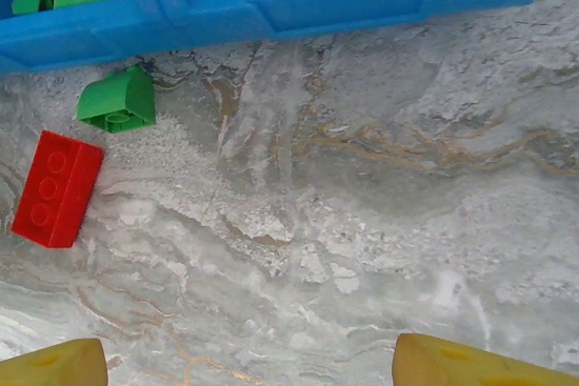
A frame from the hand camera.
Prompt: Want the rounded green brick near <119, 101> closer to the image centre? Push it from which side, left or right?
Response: Left

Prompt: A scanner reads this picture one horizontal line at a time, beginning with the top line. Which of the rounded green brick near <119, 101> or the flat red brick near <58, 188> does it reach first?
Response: The rounded green brick

